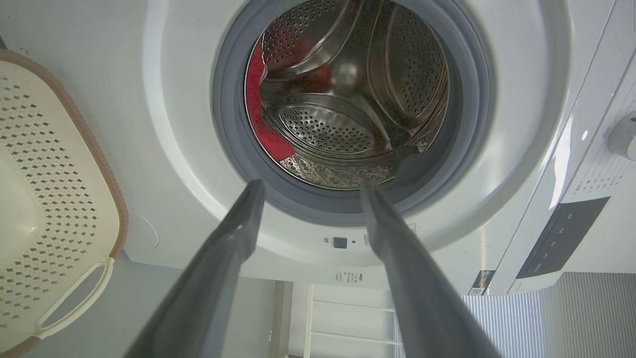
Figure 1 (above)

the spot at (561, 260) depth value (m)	0.37
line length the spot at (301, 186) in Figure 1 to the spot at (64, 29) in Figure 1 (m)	0.38
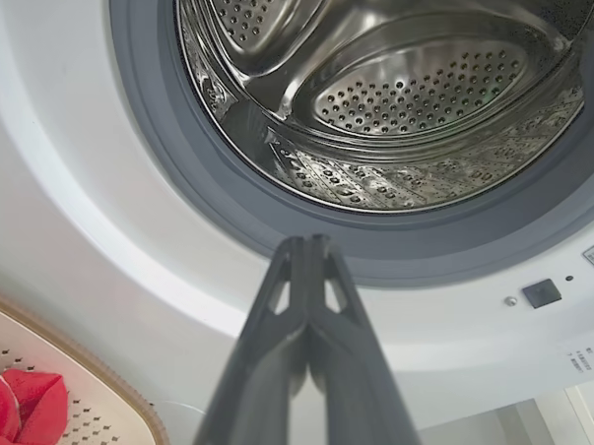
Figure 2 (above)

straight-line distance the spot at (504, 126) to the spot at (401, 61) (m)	0.17
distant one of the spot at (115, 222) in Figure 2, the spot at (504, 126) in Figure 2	spot at (504, 126) in Figure 2
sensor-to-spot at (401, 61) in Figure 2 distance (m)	0.67
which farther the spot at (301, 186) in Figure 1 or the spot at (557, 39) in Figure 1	spot at (301, 186) in Figure 1
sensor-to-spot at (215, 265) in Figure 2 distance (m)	0.40
